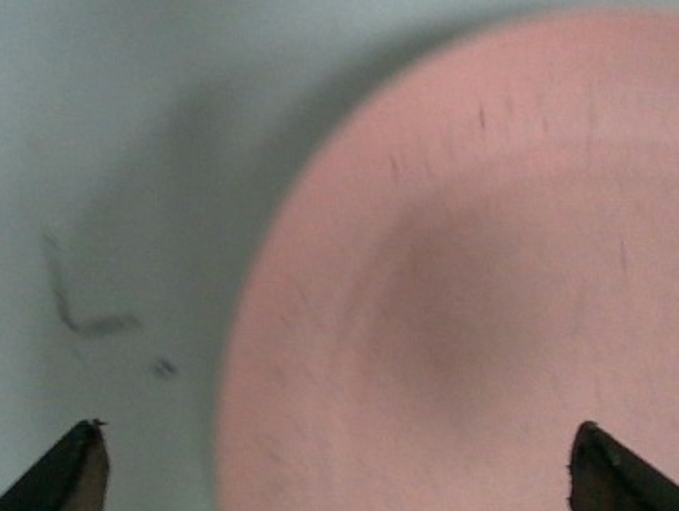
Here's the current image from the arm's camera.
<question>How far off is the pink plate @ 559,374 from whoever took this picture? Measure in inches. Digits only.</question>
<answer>8.8</answer>
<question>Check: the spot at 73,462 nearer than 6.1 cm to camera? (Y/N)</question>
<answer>N</answer>
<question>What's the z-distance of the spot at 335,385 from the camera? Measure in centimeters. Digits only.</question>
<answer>20.4</answer>
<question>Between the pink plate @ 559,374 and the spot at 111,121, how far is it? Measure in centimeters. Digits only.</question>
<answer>15.4</answer>
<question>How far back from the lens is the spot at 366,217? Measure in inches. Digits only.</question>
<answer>8.2</answer>
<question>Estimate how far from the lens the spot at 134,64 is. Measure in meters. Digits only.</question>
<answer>0.240</answer>
